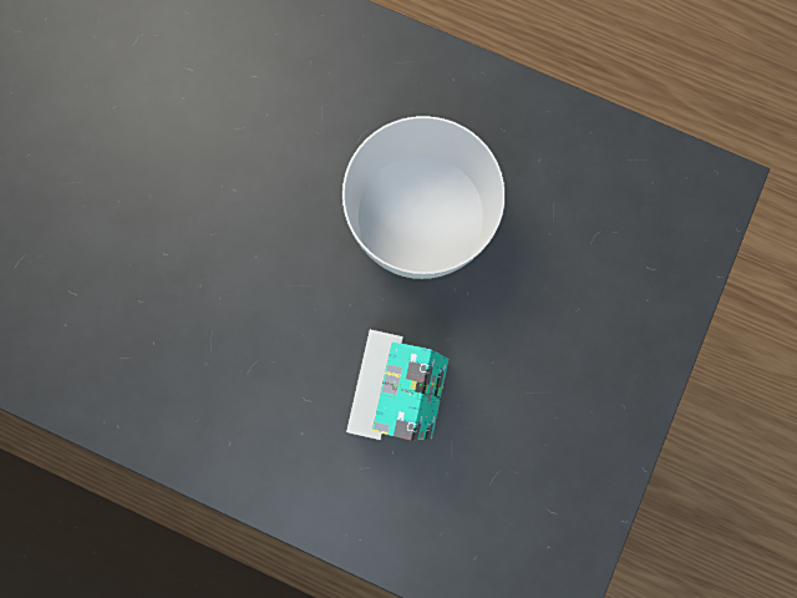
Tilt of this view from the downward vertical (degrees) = 8
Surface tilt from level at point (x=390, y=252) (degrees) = 0
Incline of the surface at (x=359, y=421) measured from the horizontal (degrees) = 0
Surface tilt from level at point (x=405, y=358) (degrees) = 16
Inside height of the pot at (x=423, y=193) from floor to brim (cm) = 9.2
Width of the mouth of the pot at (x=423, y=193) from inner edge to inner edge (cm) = 17.4
